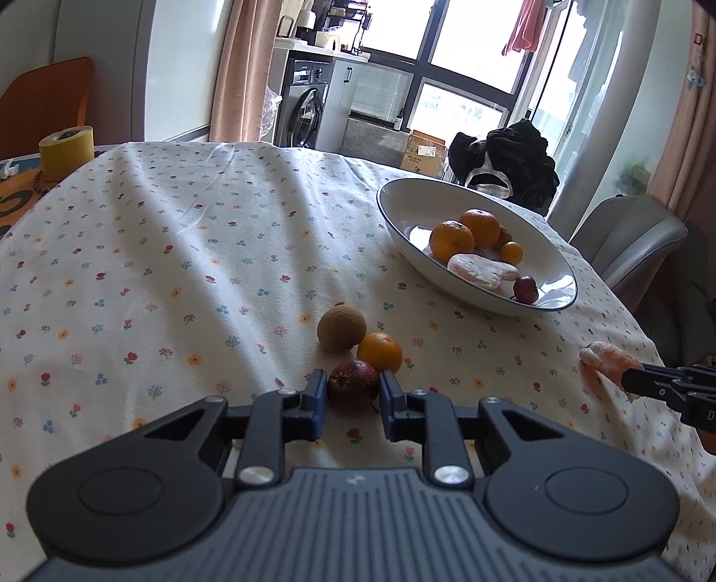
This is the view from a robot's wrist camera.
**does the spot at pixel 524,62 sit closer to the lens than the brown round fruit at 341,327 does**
nope

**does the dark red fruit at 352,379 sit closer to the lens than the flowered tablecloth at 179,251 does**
yep

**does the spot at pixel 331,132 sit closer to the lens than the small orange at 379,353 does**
nope

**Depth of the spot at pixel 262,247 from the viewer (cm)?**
25.2 cm

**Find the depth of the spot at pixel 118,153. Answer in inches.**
12.5 in

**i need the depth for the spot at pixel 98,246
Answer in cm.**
20.2 cm

